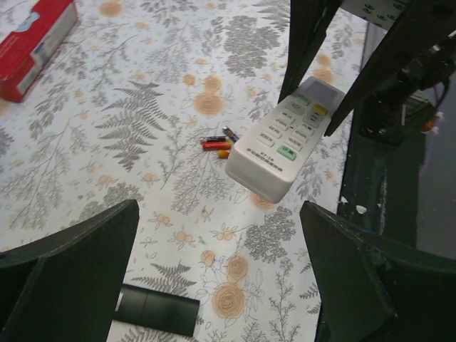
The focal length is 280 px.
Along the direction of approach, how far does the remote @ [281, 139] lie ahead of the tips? 1.3 in.
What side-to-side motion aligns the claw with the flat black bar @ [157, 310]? Left 2.9 in.
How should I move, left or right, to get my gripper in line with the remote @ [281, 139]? Right.
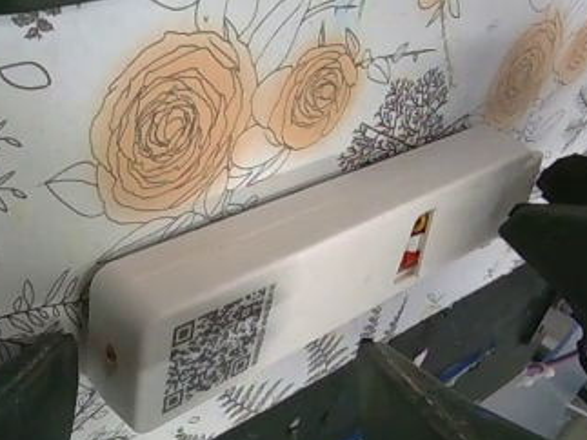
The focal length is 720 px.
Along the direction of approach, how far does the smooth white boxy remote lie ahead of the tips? 0.8 in.
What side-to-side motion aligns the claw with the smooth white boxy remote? Right 0.8 in.
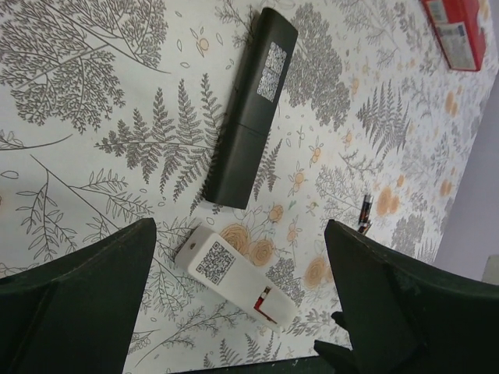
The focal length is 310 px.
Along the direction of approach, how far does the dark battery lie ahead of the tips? 6.2 in.
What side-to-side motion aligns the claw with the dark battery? Right 6.4 in.
